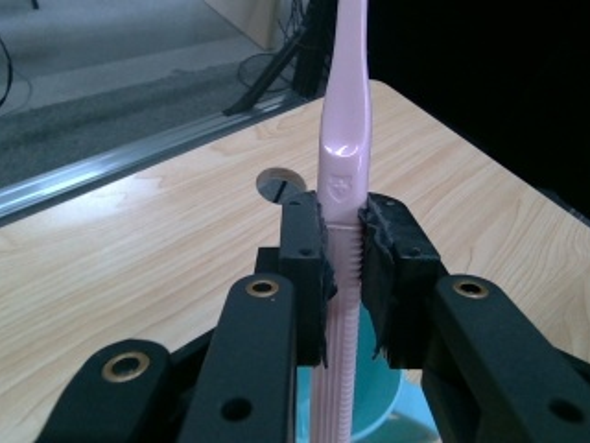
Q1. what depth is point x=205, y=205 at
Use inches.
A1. Approx. 14.1 in.

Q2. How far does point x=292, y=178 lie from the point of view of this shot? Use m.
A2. Approx. 0.413 m.

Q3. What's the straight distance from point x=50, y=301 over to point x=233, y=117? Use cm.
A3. Approx. 123.5 cm.

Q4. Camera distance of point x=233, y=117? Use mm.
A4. Approx. 1434 mm.

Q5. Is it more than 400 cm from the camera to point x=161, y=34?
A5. No.

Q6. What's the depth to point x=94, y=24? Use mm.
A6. Approx. 1703 mm.

